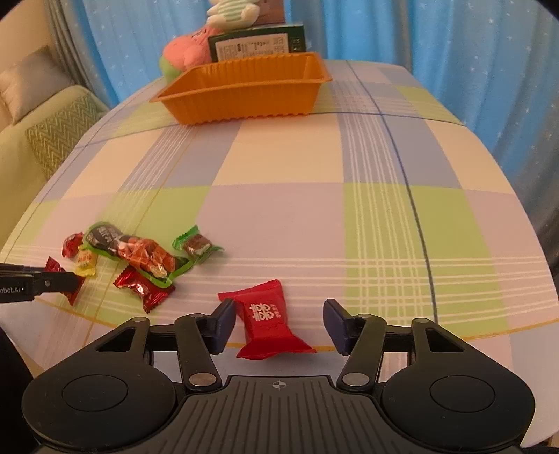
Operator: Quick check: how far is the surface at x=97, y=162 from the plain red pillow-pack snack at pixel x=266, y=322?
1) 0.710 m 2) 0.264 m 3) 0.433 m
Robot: 3)
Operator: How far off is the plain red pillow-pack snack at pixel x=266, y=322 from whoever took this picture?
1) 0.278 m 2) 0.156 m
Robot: 2)
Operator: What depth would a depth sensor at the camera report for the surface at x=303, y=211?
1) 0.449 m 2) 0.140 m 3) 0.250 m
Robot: 3)
